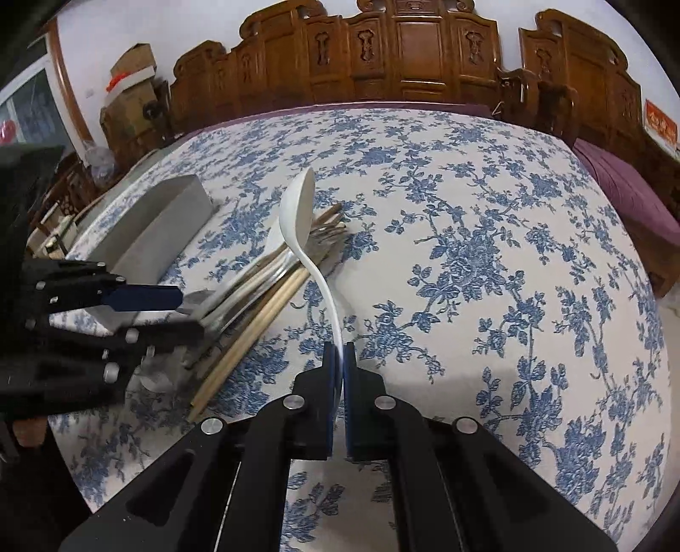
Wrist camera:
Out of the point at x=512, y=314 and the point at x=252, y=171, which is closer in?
The point at x=512, y=314 is closer.
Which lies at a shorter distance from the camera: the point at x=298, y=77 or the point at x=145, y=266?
The point at x=145, y=266 is closer.
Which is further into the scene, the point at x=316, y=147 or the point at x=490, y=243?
The point at x=316, y=147 is the farther one.
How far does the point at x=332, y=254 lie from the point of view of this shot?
It's about 8.3 inches away.
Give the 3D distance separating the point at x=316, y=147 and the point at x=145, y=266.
About 11.8 inches.
